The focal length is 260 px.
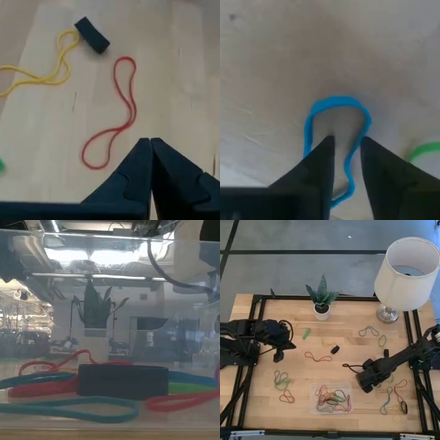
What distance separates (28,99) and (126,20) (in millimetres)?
175

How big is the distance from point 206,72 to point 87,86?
0.525 feet

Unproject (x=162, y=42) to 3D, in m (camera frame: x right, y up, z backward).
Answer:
(0.072, 0.093, -0.347)

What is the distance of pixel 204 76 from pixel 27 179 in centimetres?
24.6

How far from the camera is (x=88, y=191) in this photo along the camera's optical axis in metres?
0.25

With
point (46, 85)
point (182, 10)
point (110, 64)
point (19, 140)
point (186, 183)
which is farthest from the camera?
point (182, 10)

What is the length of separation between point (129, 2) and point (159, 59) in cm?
10.5

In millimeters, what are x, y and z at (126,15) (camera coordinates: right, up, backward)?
(24, 135, -360)

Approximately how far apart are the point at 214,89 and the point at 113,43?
14.4 centimetres

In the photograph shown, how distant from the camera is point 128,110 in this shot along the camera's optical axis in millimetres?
297

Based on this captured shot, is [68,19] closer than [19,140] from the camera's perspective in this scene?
No

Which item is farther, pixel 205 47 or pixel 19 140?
pixel 205 47

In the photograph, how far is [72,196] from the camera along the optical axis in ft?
0.82

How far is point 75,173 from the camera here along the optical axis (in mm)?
260

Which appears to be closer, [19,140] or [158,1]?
[19,140]

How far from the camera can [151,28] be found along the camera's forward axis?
1.162ft

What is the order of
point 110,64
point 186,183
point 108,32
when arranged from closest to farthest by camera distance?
point 186,183 → point 110,64 → point 108,32

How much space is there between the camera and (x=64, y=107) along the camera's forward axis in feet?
0.95

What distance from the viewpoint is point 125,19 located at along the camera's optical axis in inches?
14.05

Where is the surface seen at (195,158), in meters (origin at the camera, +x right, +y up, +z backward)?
(0.095, -0.053, -0.280)

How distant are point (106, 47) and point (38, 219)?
0.29m

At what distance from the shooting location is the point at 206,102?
31.3 cm

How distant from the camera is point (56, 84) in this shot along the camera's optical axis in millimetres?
300
